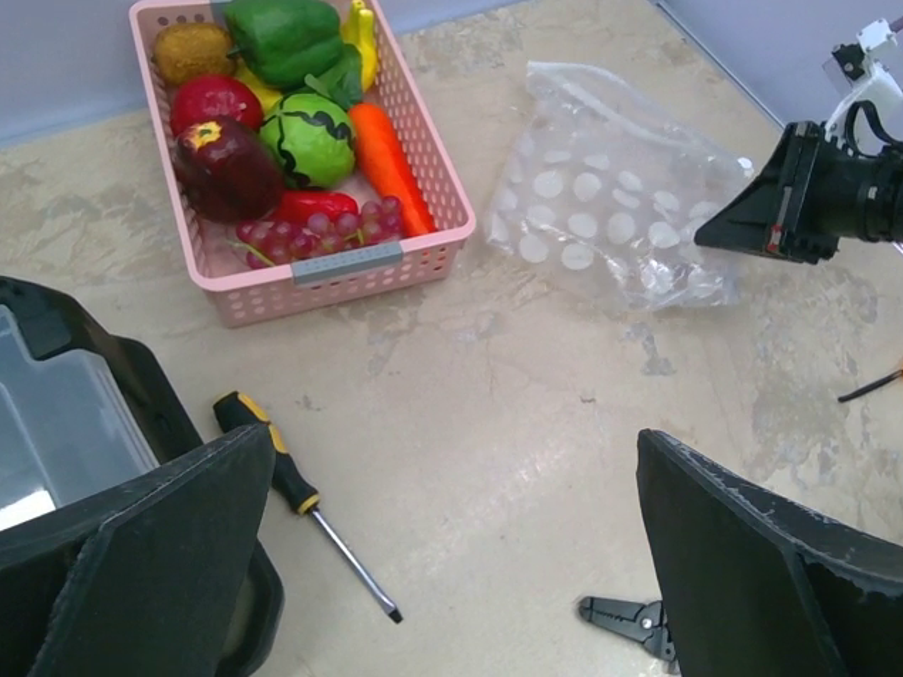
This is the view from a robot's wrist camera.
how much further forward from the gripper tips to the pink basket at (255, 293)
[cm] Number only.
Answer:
24.0
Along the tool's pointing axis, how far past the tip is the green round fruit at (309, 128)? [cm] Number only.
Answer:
36.9
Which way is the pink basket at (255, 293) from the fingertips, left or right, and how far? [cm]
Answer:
left by 15.8
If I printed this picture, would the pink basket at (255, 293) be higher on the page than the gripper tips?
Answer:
yes
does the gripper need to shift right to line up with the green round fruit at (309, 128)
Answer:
no
